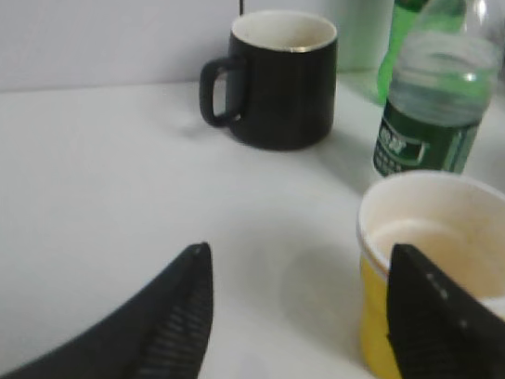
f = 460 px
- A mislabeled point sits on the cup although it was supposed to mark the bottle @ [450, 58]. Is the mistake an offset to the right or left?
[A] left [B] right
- [A]
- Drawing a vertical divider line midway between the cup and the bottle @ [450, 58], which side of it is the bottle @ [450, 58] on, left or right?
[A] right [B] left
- [A]
